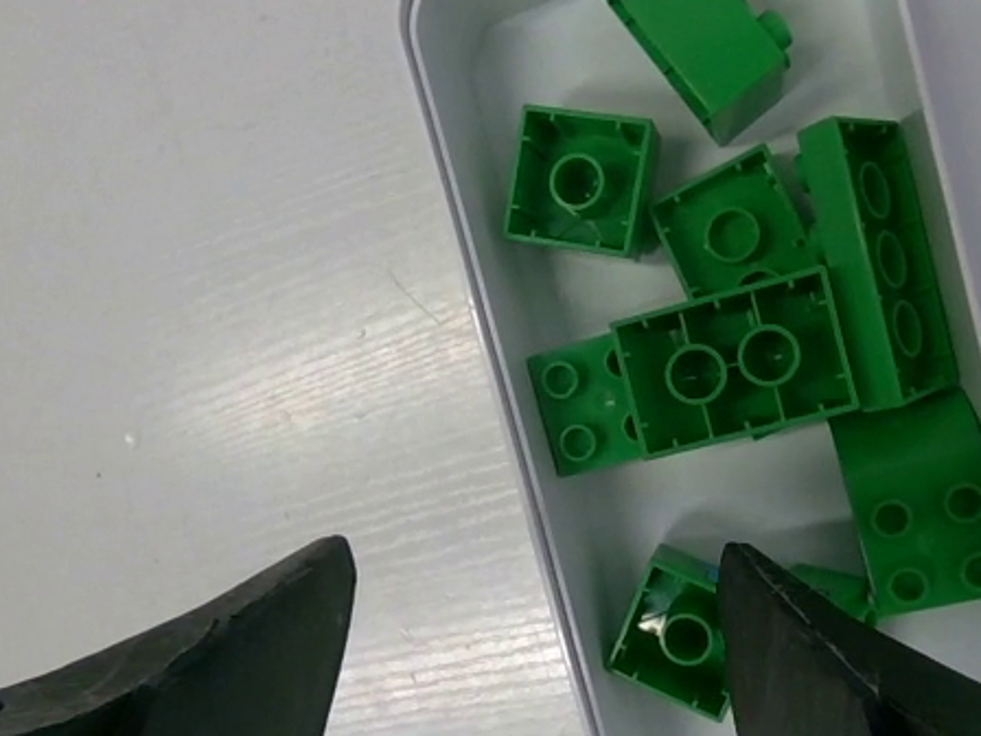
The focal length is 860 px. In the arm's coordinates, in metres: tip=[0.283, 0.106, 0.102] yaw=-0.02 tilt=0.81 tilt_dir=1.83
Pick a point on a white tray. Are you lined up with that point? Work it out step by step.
White tray: at (509, 23)
Going straight down, the gripper lands at: (633, 491)
Gap right in the image ≈ -0.033 m
Gap up in the image ≈ 0.122 m
Image right, in the arm's axes = (cos(yaw), sin(yaw)) = (cos(-0.02), sin(-0.02)) = (1.000, -0.020)
Image up, in the arm's axes = (-sin(yaw), cos(yaw)) = (0.020, 1.000)
Move = gap right * image right + gap up * image up = -0.033 * (1.000, -0.020) + 0.122 * (0.020, 1.000) = (-0.031, 0.123) m
Target = tip + move = (0.283, 0.106) + (-0.031, 0.123) = (0.252, 0.229) m
Distance to move = sqrt((-0.031)^2 + 0.123^2) = 0.127 m
Lined up (within 0.02 m)? 0.127 >= 0.02, so no
